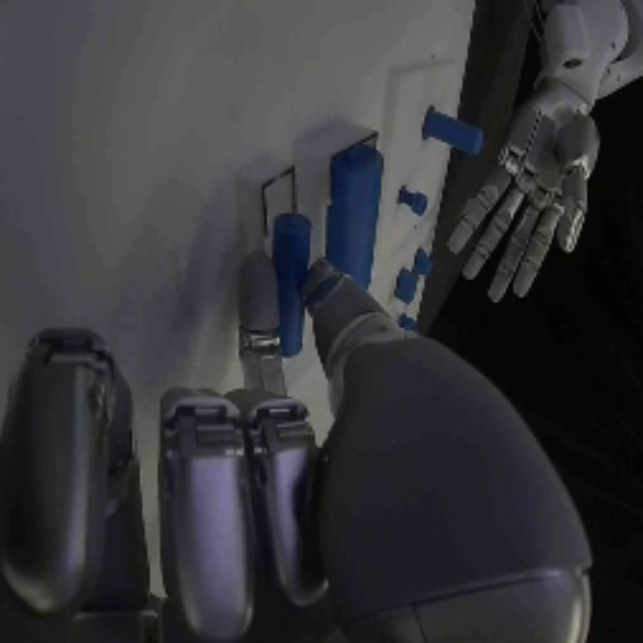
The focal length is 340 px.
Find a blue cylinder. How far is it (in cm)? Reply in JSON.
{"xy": [354, 171], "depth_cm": 14.1}
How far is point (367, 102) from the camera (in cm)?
17.2
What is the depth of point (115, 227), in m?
0.090
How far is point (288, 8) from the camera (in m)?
0.107
